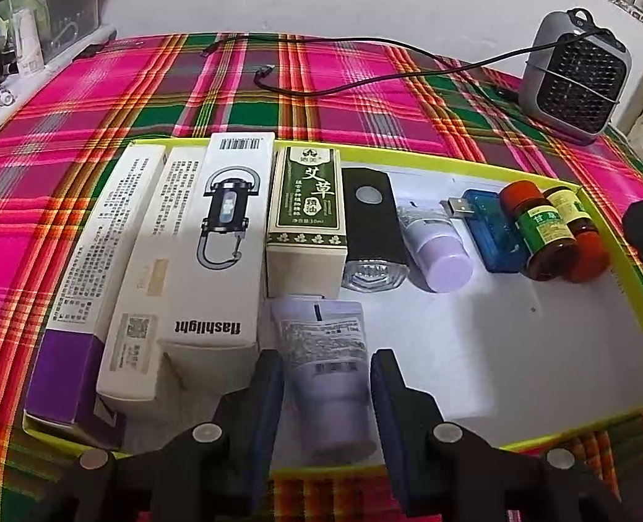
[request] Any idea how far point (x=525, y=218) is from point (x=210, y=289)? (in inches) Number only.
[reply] 6.7
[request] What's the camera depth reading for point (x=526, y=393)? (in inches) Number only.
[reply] 5.8
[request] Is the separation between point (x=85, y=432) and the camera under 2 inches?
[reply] No.
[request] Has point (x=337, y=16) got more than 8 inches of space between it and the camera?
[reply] Yes.
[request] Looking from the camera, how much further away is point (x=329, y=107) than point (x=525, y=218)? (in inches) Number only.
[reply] 3.9
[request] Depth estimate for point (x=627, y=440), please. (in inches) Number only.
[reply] 5.2
